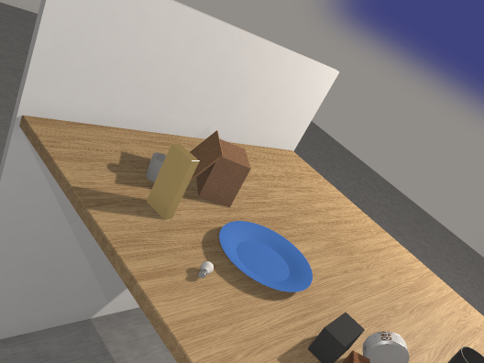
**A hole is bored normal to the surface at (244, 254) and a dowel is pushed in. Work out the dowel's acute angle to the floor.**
approximately 90 deg

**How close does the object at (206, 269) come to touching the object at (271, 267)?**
approximately 5 cm

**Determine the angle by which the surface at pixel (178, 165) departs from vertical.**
approximately 0 deg

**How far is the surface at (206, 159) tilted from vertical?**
approximately 25 deg

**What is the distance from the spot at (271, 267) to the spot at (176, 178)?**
approximately 28 cm

